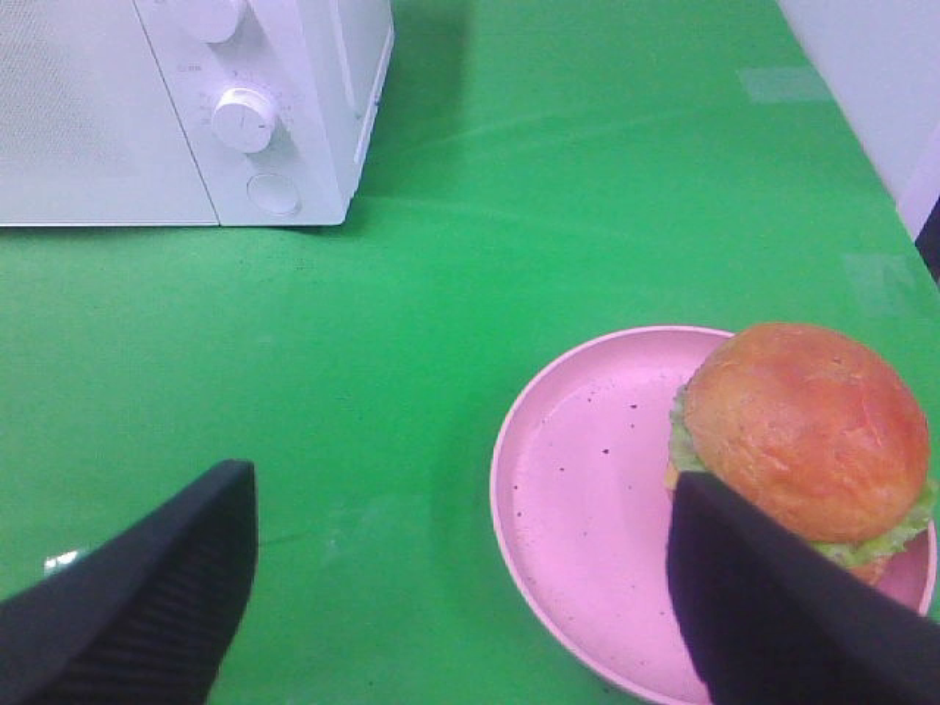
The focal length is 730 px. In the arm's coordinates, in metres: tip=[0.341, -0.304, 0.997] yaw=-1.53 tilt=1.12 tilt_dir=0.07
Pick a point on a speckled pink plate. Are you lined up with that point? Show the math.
Speckled pink plate: at (588, 501)
Going straight down, the gripper lands: below the image
Gap right in the image ≈ 0.054 m
Gap up in the image ≈ 0.136 m
Image right, in the arm's axes = (cos(yaw), sin(yaw)) = (cos(-1.53), sin(-1.53)) = (0.041, -0.999)
Image up, in the arm's axes = (-sin(yaw), cos(yaw)) = (0.999, 0.041)
Move = gap right · image right + gap up · image up = 0.054 · (0.041, -0.999) + 0.136 · (0.999, 0.041) = (0.138, -0.048) m
Target = tip + move = (0.341, -0.304) + (0.138, -0.048) = (0.479, -0.352) m
Distance to move = √(0.138² + (-0.048)²) = 0.146 m
Lined up (within 0.02 m)? 0.146 ≥ 0.02, so no
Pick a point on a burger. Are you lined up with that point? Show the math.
Burger: at (801, 426)
Going straight down, the gripper lands: below the image
Gap right in the image ≈ 0.134 m
Gap up in the image ≈ 0.121 m
Image right, in the arm's axes = (cos(yaw), sin(yaw)) = (cos(-1.53), sin(-1.53)) = (0.041, -0.999)
Image up, in the arm's axes = (-sin(yaw), cos(yaw)) = (0.999, 0.041)
Move = gap right · image right + gap up · image up = 0.134 · (0.041, -0.999) + 0.121 · (0.999, 0.041) = (0.126, -0.129) m
Target = tip + move = (0.341, -0.304) + (0.126, -0.129) = (0.467, -0.433) m
Distance to move = √(0.126² + (-0.129)²) = 0.180 m
Lined up (within 0.02 m)? 0.180 ≥ 0.02, so no
